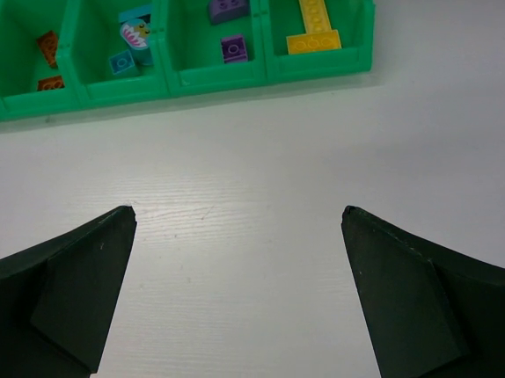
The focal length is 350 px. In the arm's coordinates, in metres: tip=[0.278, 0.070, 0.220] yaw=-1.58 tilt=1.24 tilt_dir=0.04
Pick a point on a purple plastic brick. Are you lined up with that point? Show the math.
Purple plastic brick: at (230, 6)
Spot straight below the gripper: (275, 267)
Offset right in the picture ≈ -0.044 m
Offset up in the picture ≈ 0.344 m
Picture right, in the arm's axes = (cos(yaw), sin(yaw)) = (cos(-1.58), sin(-1.58)) = (-0.009, -1.000)
Picture up, in the arm's axes = (-sin(yaw), cos(yaw)) = (1.000, -0.009)
Move = offset right × picture right + offset up × picture up = -0.044 × (-0.009, -1.000) + 0.344 × (1.000, -0.009) = (0.344, 0.041) m
Target = tip + move = (0.278, 0.070) + (0.344, 0.041) = (0.622, 0.111) m
Distance to move = √(0.344² + 0.041²) = 0.346 m
Lined up (within 0.02 m)? 0.346 ≥ 0.02, so no
